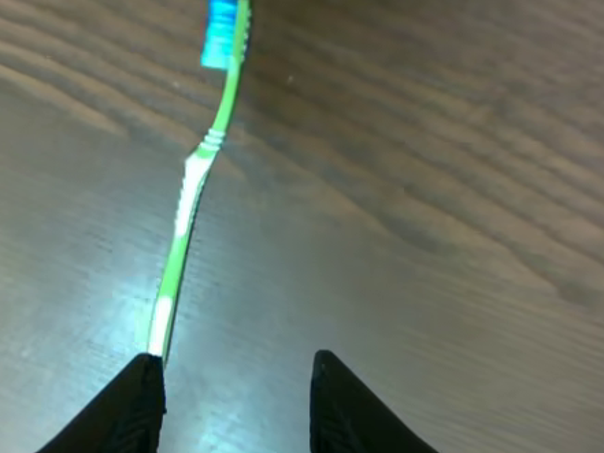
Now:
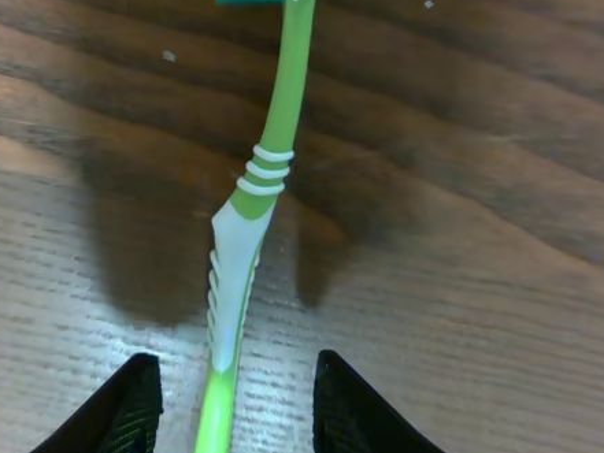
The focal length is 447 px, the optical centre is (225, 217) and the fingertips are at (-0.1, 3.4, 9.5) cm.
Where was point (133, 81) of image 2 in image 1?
[159, 93]
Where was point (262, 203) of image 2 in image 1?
[209, 154]
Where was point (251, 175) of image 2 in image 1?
[206, 141]
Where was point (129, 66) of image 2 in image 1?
[157, 86]
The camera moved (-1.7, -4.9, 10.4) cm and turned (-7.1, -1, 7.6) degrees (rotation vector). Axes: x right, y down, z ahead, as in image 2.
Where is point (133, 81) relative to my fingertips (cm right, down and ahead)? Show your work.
Same point in image 1: (159, 93)
Lens distortion: small
Corrected for the turn = (159, 93) rotated by (7.1, 1, -7.6) degrees = (144, 41)
Parallax in y = 41 − 81 = -40 px
Pixels from centre = 41 − 217 = -176 px
Depth = (focal length × move down − pixels from centre × move ahead) / parallax = (447 × (-4.9) − (-176) × 10.4) / (-40) = (-2190.3 − (-1830.4)) / (-40) = -359.9 / (-40) = 9.0 cm
Right of the camera = (x − centre x) × depth / focal length = (133 − 225) × 9.0 / 447 = -1.9 cm
Down from the camera = (y − centre y) × depth / focal length = (81 − 217) × 9.0 / 447 = -2.7 cm
Offset = (right, down, depth) − fingertips = (-1.9, -2.7, 9.0) − (-0.1, 3.4, 9.5) = (-1.8, -6.1, -0.5) cm
Between the fingers? no
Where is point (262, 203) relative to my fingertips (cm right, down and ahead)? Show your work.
Same point in image 1: (209, 154)
Lens distortion: small
Corrected for the turn = (209, 154) rotated by (7.1, 1, -7.6) degrees = (204, 99)
Parallax in y = 99 − 203 = -104 px
Pixels from centre = 99 − 217 = -118 px
Depth = (focal length × move down − pixels from centre × move ahead) / parallax = (447 × (-4.9) − (-118) × 10.4) / (-104) = (-2190.3 − (-1227.2)) / (-104) = -963.1 / (-104) = 9.3 cm
Right of the camera = (x − centre x) × depth / focal length = (262 − 225) × 9.3 / 447 = 0.8 cm
Down from the camera = (y − centre y) × depth / focal length = (203 − 217) × 9.3 / 447 = -0.3 cm
Offset = (right, down, depth) − fingertips = (0.8, -0.3, 9.3) − (-0.1, 3.4, 9.5) = (0.9, -3.7, -0.2) cm
Between the fingers? no
